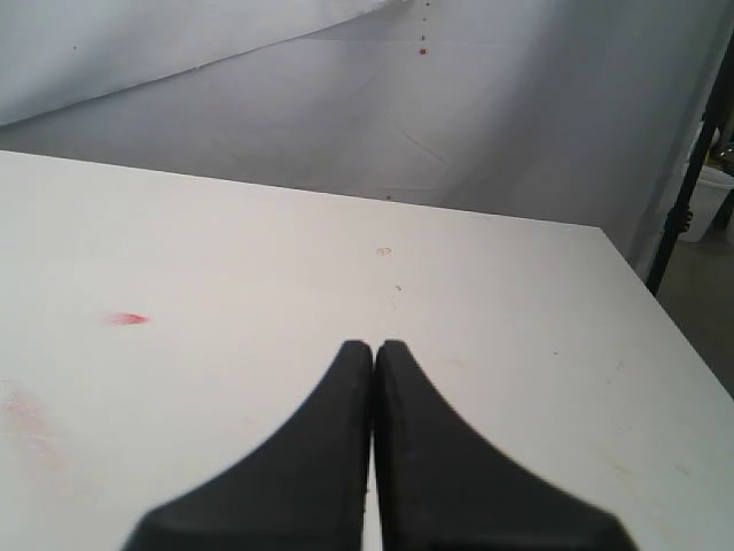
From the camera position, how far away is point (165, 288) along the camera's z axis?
0.482m

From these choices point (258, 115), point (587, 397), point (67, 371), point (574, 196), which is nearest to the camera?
point (67, 371)

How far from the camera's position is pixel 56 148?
3.190 feet

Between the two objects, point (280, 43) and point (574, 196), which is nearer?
point (280, 43)

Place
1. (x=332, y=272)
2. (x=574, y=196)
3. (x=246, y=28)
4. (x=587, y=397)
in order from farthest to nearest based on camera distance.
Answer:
(x=574, y=196) → (x=246, y=28) → (x=332, y=272) → (x=587, y=397)

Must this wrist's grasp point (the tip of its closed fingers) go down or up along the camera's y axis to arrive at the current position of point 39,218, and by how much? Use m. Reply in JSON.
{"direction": "up", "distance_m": 0.067}

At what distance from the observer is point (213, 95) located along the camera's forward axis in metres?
0.929

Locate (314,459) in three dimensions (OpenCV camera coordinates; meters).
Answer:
(-0.006, 0.026, 0.071)

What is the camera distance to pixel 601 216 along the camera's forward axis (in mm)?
1041

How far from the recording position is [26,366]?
384mm

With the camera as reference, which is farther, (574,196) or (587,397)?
(574,196)

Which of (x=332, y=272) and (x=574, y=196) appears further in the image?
(x=574, y=196)

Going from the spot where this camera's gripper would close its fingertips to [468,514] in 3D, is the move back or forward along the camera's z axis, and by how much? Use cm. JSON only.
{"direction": "back", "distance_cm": 6.4}

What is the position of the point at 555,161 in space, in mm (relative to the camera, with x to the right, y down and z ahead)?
(331, -160, 991)

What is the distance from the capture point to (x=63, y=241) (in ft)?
1.716

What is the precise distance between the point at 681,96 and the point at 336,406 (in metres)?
1.043

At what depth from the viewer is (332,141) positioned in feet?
3.180

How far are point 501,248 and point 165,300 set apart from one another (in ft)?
1.181

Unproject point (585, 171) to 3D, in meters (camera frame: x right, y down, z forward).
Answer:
(0.387, -0.143, 1.001)

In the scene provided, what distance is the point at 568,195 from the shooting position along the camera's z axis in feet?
3.353

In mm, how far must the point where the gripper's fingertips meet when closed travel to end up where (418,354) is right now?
338

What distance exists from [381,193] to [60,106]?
1.805 ft

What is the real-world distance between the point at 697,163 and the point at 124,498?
100.7 centimetres

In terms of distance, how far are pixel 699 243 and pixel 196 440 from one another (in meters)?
2.734

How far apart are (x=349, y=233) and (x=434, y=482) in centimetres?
55.5

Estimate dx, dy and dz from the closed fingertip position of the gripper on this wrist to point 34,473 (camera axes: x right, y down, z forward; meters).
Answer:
(-0.184, 0.088, 0.195)

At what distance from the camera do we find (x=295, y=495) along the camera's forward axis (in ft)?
0.199
